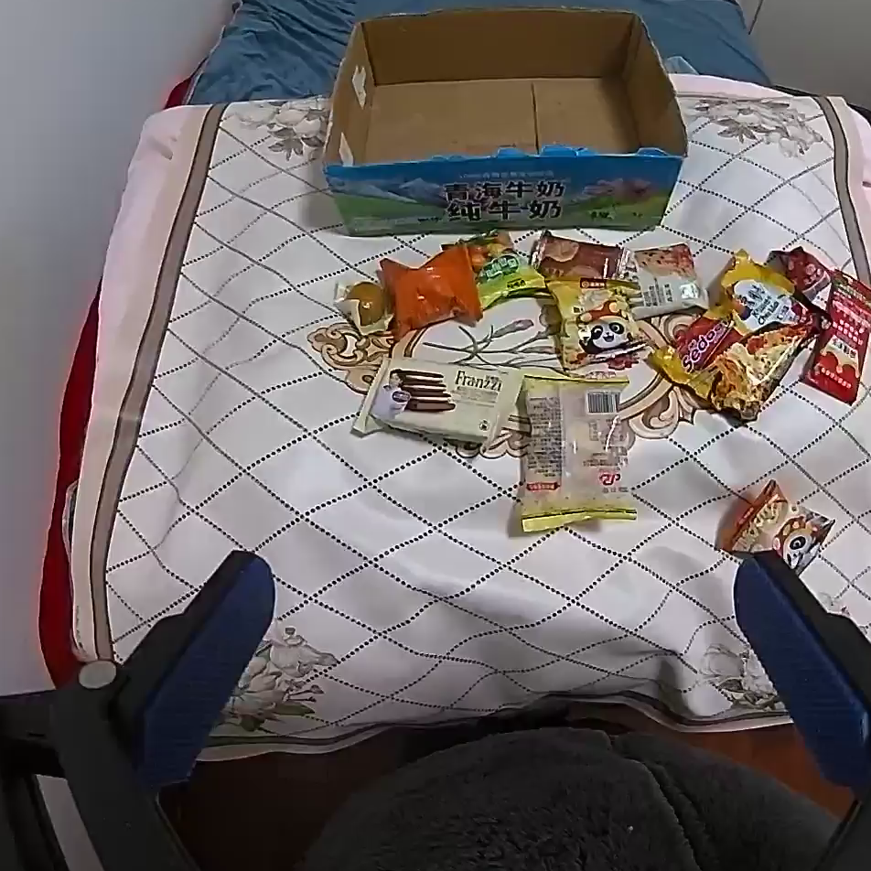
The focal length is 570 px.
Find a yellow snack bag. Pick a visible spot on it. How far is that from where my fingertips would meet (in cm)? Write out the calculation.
Where the fingertips would meet: pixel (500, 534), depth ≈ 13.1 cm
Yellow snack bag: pixel (576, 446), depth ≈ 41.7 cm
Ahead = object depth - fingertip depth = 41.7 - 13.1 = 28.6 cm
Right of the fingertips ≈ 5.6 cm
Down from the fingertips ≈ 1.0 cm
Straight-line distance = √(ahead² + right² + down²) = √(28.6² + 5.6² + 1.0²) = 29.2 cm
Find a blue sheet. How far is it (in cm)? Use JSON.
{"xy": [281, 46], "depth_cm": 115.1}
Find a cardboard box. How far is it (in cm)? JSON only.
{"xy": [521, 116], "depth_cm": 60.8}
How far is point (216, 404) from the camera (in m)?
0.447
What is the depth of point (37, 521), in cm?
68.0
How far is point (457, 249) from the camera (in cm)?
51.8
